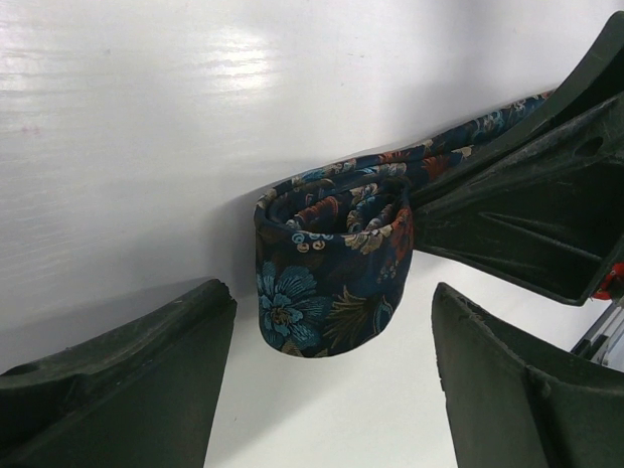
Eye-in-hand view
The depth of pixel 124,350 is 88 millimeters.
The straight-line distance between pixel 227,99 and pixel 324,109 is 42 millimeters.
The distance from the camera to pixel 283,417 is 187 millimeters.
